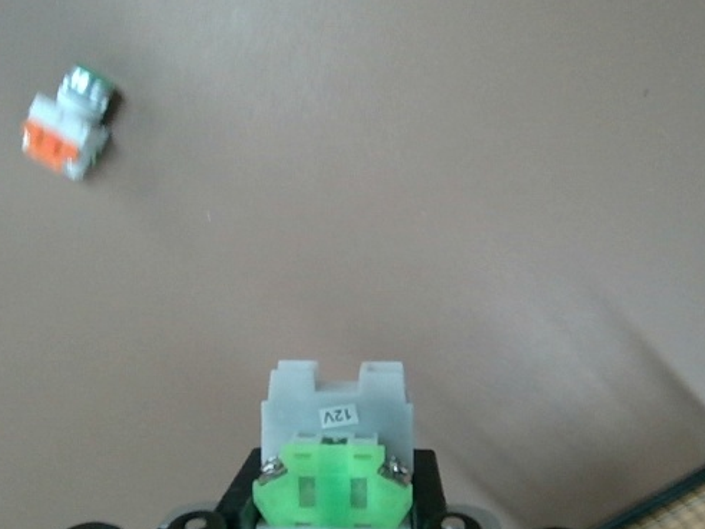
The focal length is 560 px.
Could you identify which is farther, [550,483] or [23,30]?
[550,483]

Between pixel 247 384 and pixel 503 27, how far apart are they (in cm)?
30.6

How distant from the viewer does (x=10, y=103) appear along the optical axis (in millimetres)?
376

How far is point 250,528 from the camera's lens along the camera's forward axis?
129mm

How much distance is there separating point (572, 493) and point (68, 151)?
0.442 meters

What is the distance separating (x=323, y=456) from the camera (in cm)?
12.7

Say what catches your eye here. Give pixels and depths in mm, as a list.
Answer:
- red button (331, 478): 127 mm

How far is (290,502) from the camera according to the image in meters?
0.128

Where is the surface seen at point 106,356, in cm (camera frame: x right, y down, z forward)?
(-17.8, 6.7, 40.6)

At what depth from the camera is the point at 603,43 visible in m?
0.373

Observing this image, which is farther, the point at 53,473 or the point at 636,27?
the point at 53,473

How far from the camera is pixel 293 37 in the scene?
370 mm

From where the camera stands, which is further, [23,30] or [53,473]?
[53,473]

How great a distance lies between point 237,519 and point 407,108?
1.015 feet

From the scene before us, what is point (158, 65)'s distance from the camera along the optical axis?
37.2cm

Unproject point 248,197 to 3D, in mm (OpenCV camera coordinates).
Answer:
(-71, -46, 387)

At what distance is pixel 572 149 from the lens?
15.12 inches

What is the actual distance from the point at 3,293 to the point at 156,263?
111 mm
